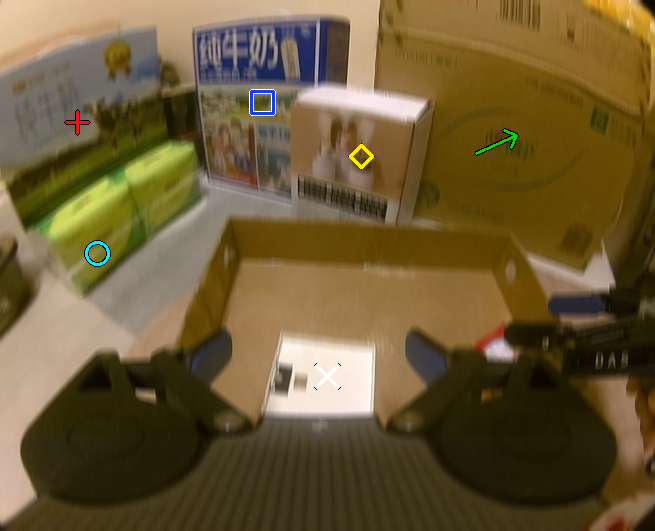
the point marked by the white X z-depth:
10.0 inches.
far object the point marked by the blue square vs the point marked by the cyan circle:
The point marked by the blue square.
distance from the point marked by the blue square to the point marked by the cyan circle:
11.9 inches.
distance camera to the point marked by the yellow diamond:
11.5 inches.
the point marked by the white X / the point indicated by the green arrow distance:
14.4 inches.
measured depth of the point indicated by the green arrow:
12.3 inches.
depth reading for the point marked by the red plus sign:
10.6 inches.
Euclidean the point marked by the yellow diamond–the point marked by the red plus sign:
14.1 inches.
